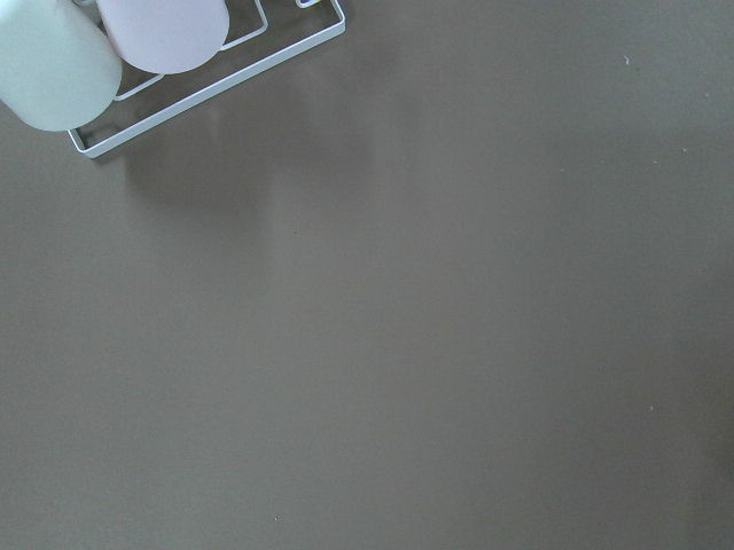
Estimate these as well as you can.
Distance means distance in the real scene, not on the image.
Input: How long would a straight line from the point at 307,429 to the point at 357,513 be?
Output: Looks like 7.2 cm.
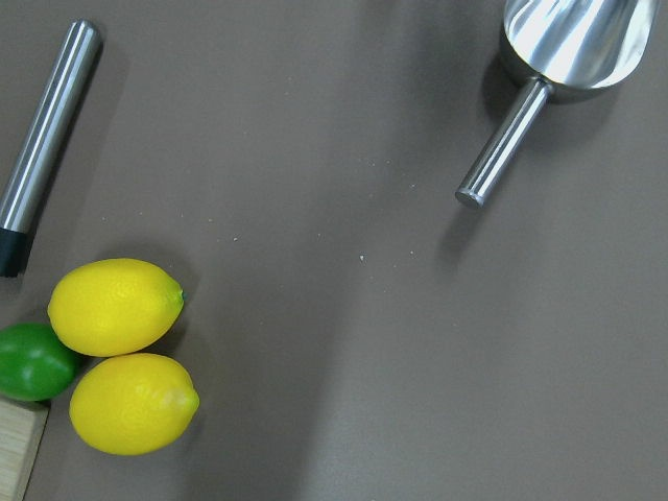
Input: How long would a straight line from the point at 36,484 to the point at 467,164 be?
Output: Looks like 41.0 cm.
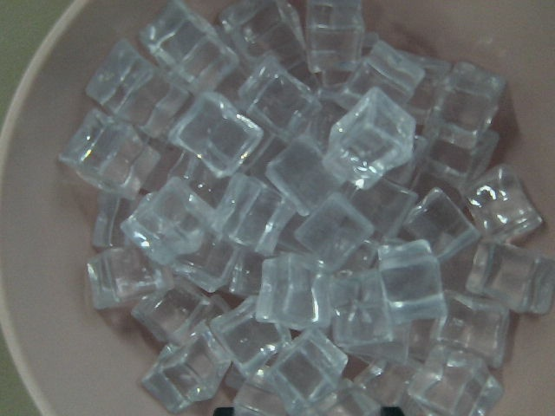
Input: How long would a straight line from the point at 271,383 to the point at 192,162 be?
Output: Looks like 9.0 cm.
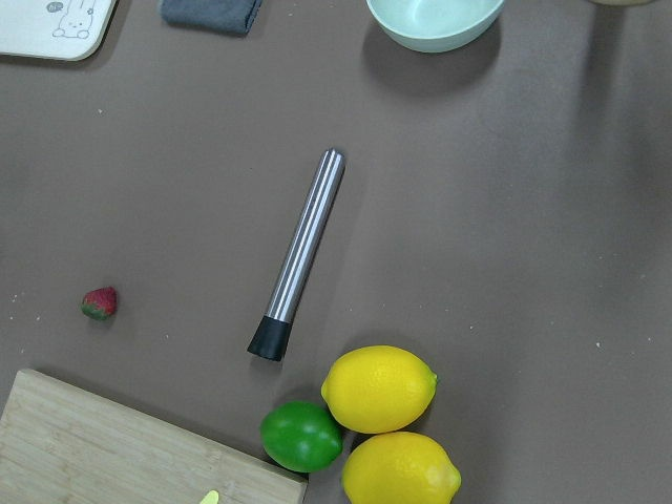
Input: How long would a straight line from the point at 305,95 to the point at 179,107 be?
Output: Looks like 15.1 cm.
